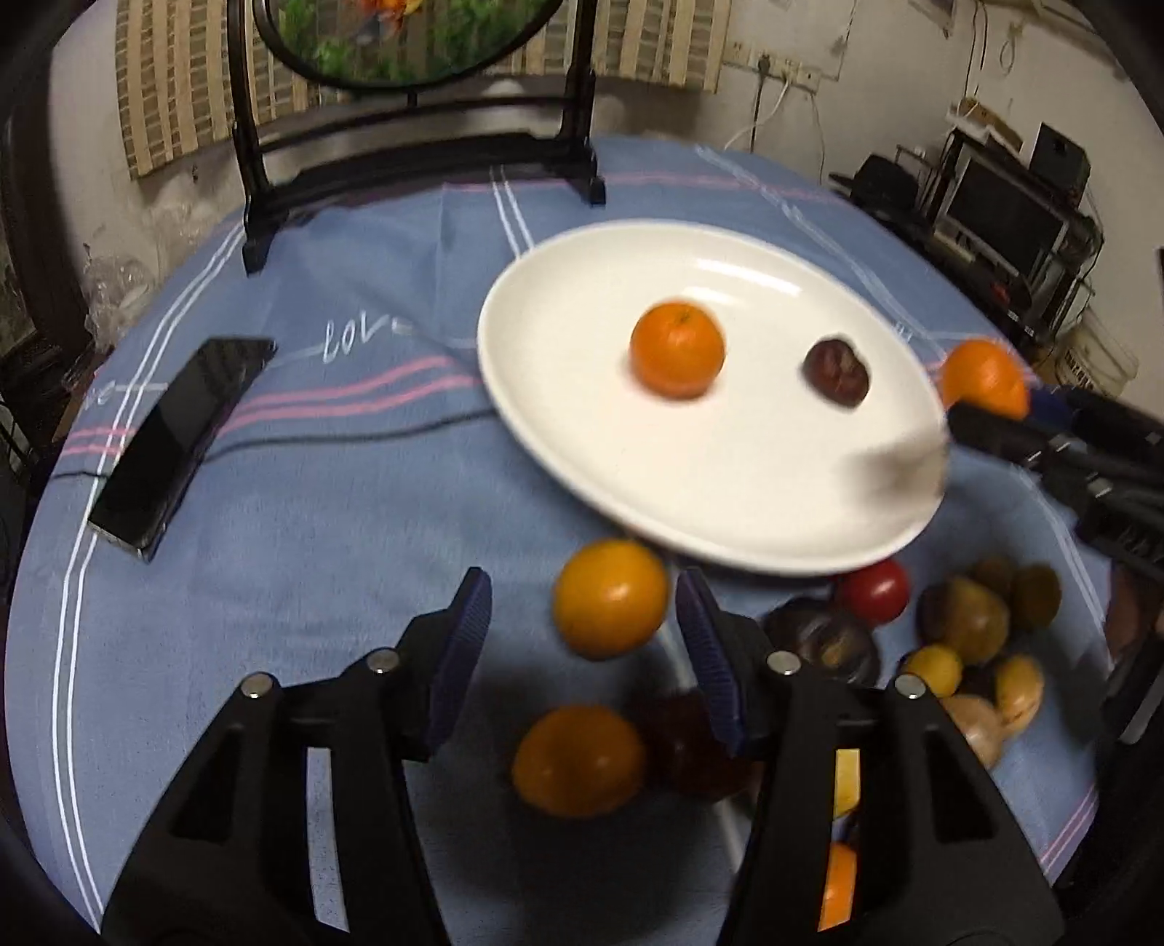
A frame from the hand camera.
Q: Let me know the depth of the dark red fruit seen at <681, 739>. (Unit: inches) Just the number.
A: 4
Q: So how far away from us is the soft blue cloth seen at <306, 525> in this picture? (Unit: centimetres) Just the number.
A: 16
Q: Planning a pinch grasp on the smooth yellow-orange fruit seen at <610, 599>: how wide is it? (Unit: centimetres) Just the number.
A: 4
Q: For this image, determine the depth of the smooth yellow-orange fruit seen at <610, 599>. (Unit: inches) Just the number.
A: 5
